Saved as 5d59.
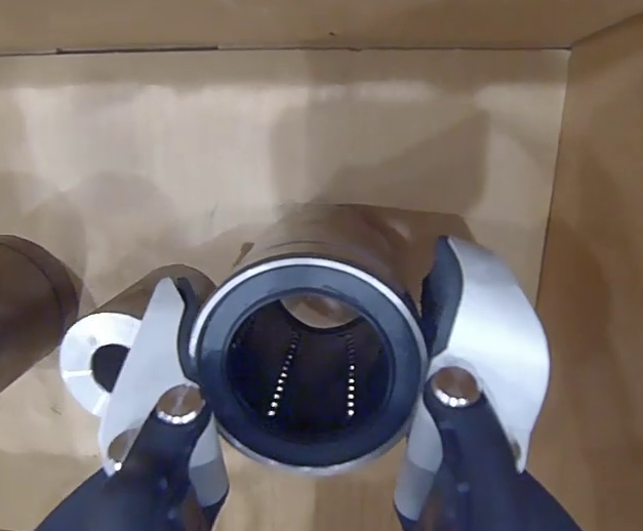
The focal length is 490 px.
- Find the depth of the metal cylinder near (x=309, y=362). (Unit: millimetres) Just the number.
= 132
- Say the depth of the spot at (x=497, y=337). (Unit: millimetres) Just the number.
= 85
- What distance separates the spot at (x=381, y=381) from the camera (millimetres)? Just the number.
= 99
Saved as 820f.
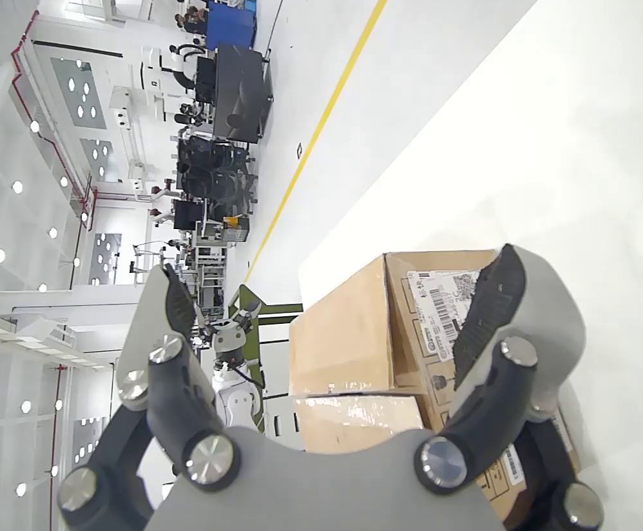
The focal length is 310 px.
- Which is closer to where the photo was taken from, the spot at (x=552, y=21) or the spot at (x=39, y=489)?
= spot at (x=552, y=21)
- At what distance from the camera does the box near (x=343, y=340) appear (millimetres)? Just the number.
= 377
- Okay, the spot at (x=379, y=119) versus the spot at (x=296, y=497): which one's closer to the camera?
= spot at (x=296, y=497)
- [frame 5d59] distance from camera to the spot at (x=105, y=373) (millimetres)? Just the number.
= 148
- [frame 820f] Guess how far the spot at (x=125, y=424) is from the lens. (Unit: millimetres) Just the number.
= 78
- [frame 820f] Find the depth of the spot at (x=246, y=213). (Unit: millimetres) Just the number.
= 4325
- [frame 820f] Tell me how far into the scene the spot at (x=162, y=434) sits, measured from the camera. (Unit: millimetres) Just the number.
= 67
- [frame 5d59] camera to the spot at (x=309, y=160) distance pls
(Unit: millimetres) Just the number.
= 169
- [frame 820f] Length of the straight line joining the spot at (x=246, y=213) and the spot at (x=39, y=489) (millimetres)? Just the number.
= 6290
